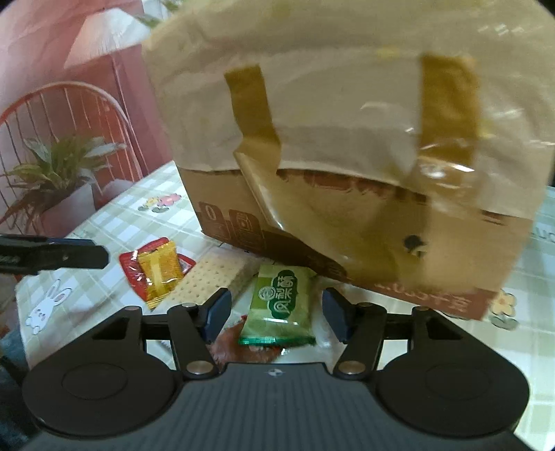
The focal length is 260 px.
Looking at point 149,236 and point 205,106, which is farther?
point 149,236

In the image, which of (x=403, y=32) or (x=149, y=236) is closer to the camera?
(x=403, y=32)

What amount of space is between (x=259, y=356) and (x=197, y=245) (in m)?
0.158

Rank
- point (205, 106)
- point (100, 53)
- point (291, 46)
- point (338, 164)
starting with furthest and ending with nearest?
point (100, 53) > point (205, 106) > point (338, 164) > point (291, 46)

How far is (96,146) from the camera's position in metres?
0.447

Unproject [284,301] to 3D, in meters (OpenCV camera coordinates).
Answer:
(0.007, 0.051, 0.179)

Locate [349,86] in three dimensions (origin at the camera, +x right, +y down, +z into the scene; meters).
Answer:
(0.035, -0.066, 0.104)

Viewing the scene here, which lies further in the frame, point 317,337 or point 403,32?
point 317,337

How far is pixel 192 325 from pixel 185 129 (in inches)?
6.55

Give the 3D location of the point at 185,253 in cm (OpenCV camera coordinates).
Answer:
(-10.0, 2.7, 27.5)

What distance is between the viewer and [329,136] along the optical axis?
0.127 m

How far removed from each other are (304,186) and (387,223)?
2.20 inches

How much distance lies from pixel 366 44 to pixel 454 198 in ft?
0.273

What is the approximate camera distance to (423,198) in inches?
4.60

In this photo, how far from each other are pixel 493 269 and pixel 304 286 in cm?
13.3

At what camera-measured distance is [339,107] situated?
0.114 meters

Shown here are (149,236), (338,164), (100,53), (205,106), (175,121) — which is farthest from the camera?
(100,53)

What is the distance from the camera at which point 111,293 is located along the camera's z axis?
0.795 ft

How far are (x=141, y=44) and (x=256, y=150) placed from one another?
0.557 metres

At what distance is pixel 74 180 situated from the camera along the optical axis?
1.397 ft

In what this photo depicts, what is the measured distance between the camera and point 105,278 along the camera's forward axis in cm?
26.7

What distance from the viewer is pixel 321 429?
3.7cm

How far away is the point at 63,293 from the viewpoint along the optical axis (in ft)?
0.838
